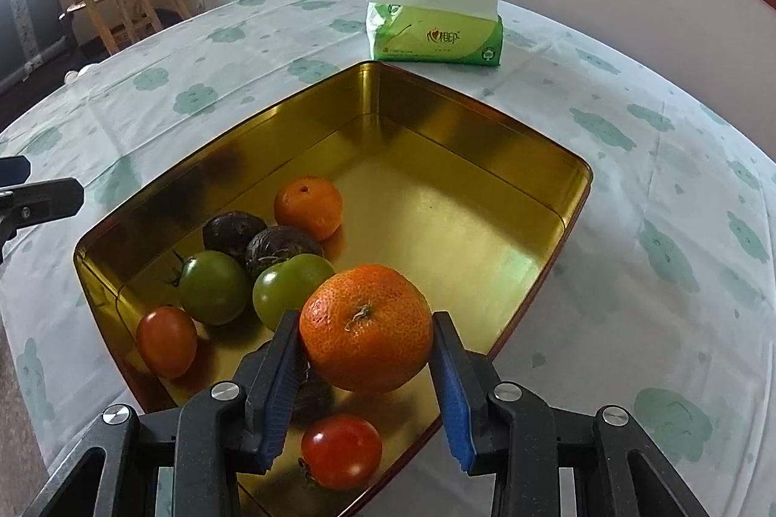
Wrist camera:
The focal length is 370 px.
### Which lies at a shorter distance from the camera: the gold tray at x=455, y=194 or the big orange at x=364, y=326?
big orange

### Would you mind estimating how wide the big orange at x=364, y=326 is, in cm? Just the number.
3.7

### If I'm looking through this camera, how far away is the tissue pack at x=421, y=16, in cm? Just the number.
31.8

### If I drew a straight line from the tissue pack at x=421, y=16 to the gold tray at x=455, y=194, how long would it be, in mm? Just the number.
199

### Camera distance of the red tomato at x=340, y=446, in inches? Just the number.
4.7

